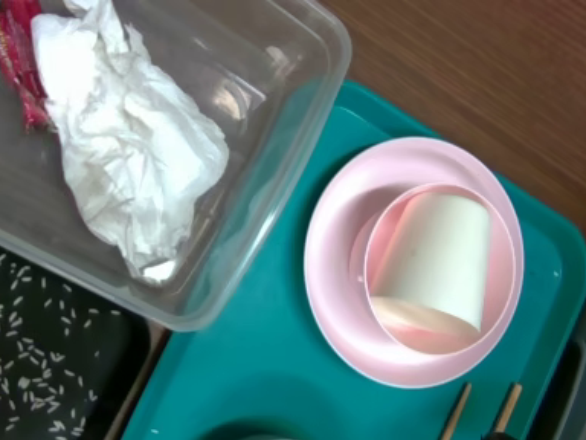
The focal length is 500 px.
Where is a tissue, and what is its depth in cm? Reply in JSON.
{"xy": [147, 153], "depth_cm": 29.8}
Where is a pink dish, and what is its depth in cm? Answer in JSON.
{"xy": [408, 162], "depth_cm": 37.7}
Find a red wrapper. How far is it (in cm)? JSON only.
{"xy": [11, 31], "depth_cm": 27.6}
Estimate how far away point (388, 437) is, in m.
0.39
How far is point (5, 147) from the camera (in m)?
0.31
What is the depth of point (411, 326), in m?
0.34
